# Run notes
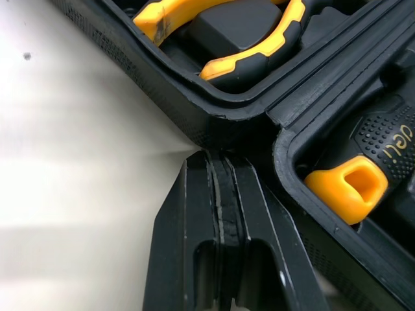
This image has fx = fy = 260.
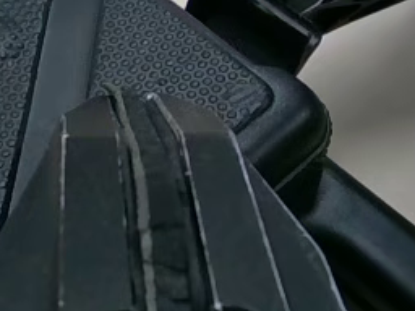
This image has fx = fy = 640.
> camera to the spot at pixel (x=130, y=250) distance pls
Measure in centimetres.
5.9
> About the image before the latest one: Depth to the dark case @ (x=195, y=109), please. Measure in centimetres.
7.5
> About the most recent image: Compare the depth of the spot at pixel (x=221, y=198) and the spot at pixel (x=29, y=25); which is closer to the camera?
spot at pixel (x=221, y=198)
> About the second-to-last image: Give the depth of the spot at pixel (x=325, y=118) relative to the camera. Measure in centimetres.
8.3
